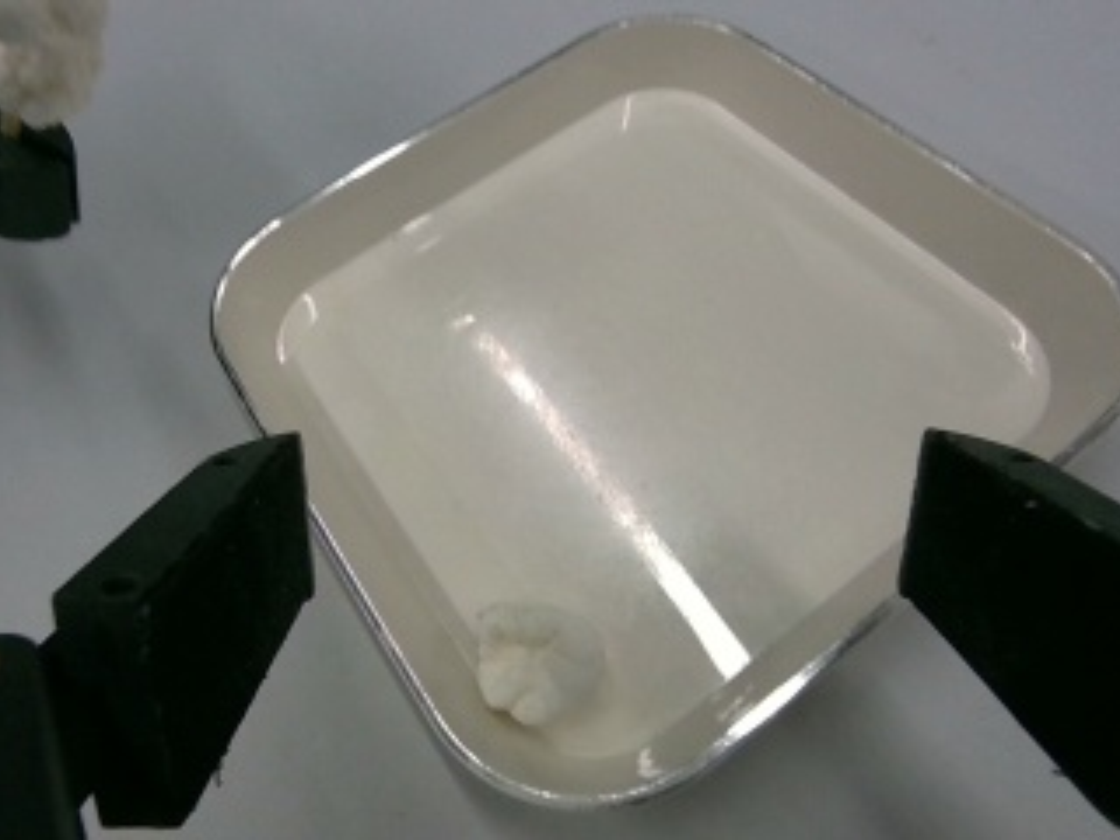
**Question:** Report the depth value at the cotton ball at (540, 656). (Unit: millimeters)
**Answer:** Approx. 130 millimeters.

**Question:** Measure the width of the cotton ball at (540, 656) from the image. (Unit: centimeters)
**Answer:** Approx. 2.1 centimeters.

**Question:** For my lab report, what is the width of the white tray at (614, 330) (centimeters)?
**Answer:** Approx. 15.2 centimeters.

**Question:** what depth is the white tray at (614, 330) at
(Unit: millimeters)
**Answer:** Approx. 174 millimeters.

